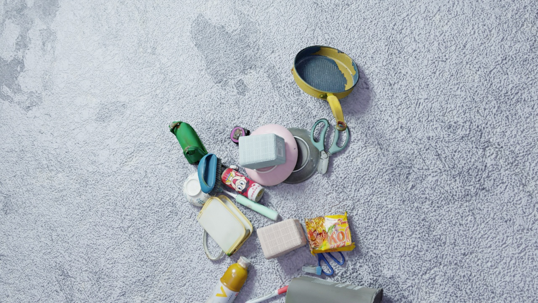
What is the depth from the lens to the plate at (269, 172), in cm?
117.5
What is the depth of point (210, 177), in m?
1.159
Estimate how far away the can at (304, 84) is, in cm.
119.1
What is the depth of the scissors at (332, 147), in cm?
114.5
